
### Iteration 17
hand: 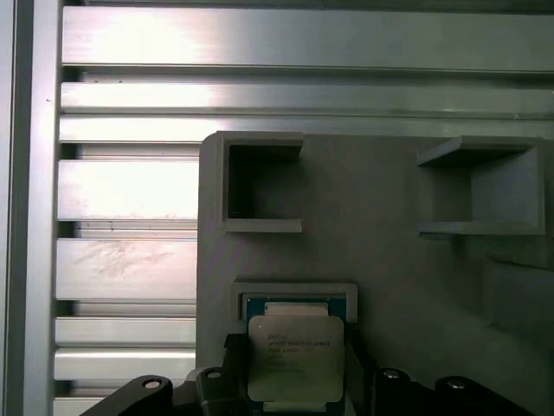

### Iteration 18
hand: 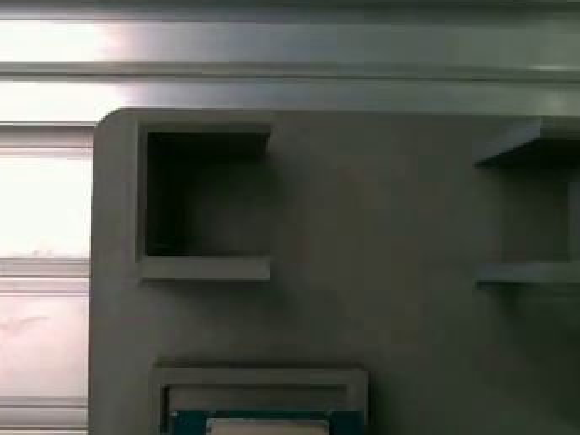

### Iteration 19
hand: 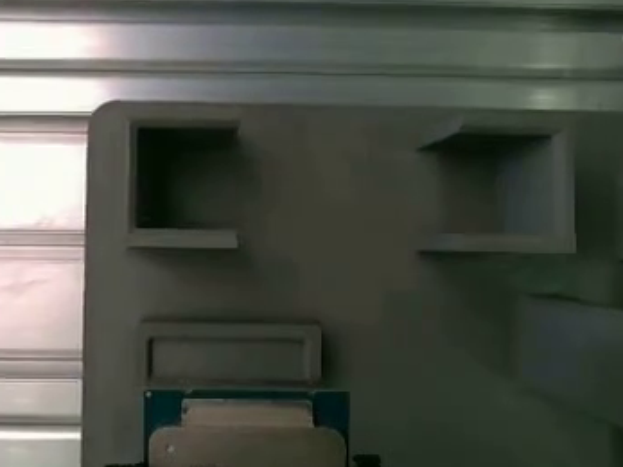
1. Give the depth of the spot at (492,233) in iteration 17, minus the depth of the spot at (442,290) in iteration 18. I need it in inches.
-2.5
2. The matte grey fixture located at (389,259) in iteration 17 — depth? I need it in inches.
6.6
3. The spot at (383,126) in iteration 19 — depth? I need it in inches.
9.5
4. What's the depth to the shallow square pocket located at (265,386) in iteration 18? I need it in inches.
6.9
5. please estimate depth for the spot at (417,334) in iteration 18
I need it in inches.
7.5
